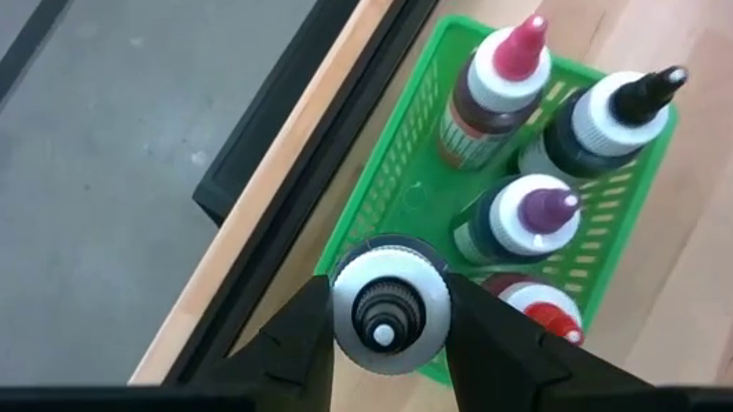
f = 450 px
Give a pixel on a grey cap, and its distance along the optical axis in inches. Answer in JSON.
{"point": [387, 303], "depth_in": 3.5}
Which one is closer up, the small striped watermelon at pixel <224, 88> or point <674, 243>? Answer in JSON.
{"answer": null}
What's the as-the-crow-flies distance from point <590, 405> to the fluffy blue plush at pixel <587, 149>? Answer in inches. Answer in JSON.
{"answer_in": null}
